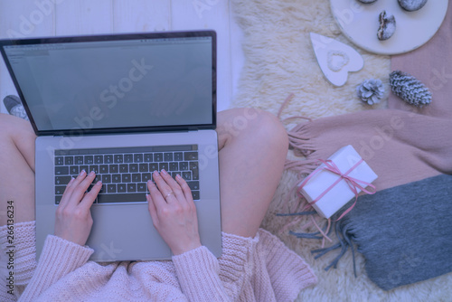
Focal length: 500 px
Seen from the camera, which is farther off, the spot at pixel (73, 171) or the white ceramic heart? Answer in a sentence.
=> The white ceramic heart is further away.
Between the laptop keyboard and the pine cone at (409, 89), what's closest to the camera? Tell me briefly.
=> The laptop keyboard, I think.
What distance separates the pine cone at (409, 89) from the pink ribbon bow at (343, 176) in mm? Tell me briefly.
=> Roughly 257 mm in a straight line.
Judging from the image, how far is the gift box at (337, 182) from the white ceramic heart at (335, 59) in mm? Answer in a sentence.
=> I'd say 293 mm.
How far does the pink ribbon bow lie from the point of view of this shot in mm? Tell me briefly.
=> Around 1019 mm.
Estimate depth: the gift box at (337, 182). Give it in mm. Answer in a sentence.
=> That's 1022 mm.
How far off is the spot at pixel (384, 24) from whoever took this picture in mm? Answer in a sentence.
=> I'd estimate 1078 mm.
